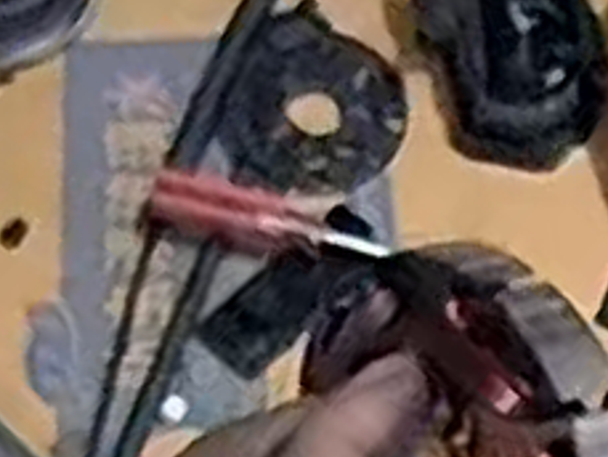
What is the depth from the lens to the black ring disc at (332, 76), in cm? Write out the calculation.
Edge pixels: (223, 109), (408, 109)
Physical span parallel to the image plane ≈ 9.3 cm
Span in the image = 408 − 223 = 185 px
Focal length ≈ 1730 px
Distance from the camera = focal length × physical span / span in the image = 1730 × 9.3 / 185 = 87.0 cm
